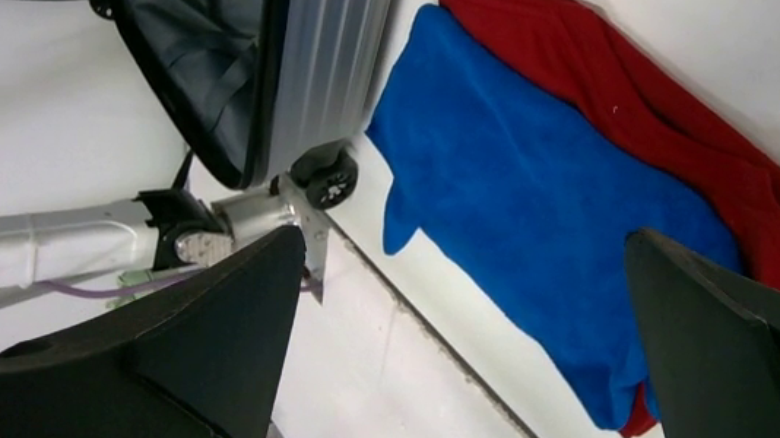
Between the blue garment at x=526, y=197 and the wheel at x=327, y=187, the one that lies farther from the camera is the wheel.
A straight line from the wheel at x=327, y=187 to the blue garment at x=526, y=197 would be 10 inches long.
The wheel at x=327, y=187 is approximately 2 inches in width.
